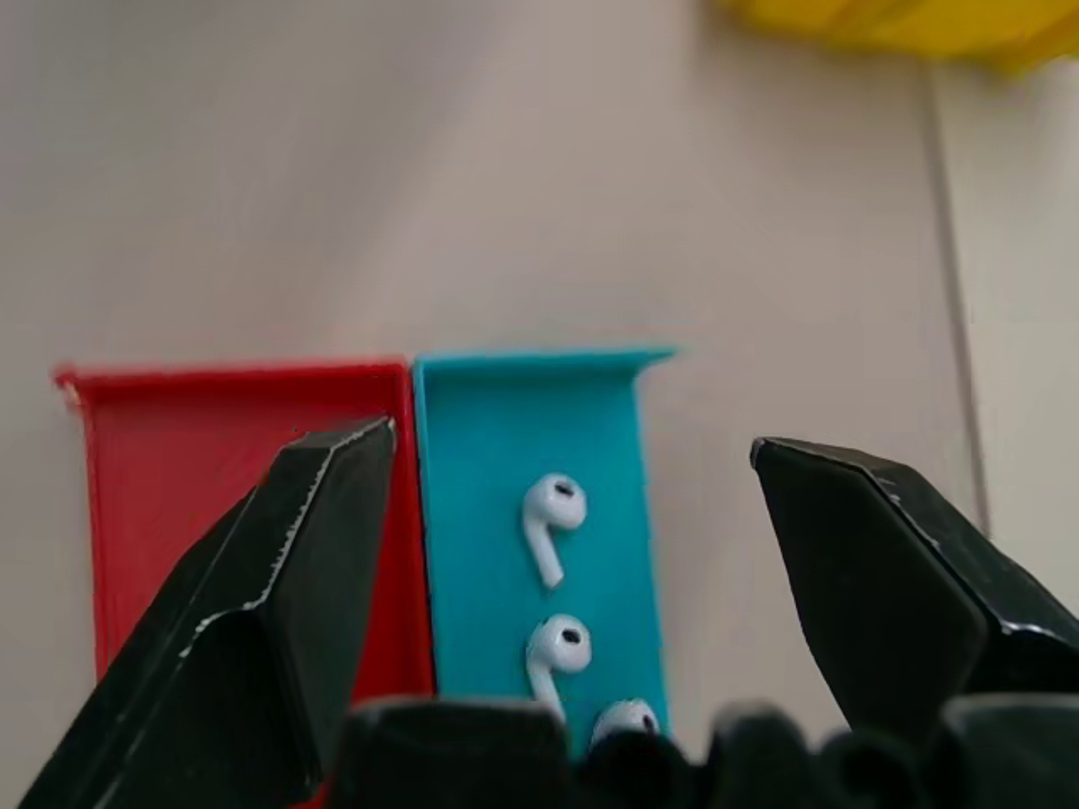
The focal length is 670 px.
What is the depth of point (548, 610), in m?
0.171
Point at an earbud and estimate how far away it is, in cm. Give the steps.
Position in the image: (557, 504)
Edge pixels: (536, 559), (566, 477)
Apparent span = sqrt((566 - 536)**2 + (559 - 477)**2) = 87 px
Real span ~ 2.2 cm
Depth = focal length * real span / apparent span = 670 * 2.2 / 87 = 16.9 cm
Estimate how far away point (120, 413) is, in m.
0.149
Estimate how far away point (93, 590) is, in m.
0.145
